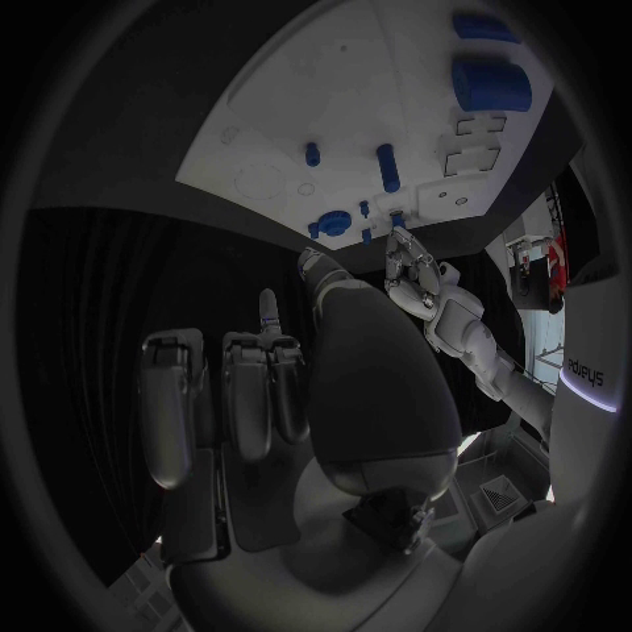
Compute the depth of the point at (377, 204) in camera coordinates. Reply in plain English.
Answer:
Looks like 0.253 m.
Need the closer of the point at (285, 120) and the point at (220, 186) to the camera. Reply in plain English.
Answer:
the point at (285, 120)
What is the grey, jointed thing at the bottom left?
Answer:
It is part of a robotic hand, with its fingers showing.
the point @ (290, 117) further from lens than the point at (454, 227)
True or false?
Answer:
False.
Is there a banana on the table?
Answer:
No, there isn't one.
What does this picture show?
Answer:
A fisheye view from a robot's wrist shows its large hand in the foreground and another robotic hand reaching toward blue parts on a white tabletop.
How far does the camera sit from the point at (298, 157)? Reply in plain English.
Answer:
Looks like 0.146 m.
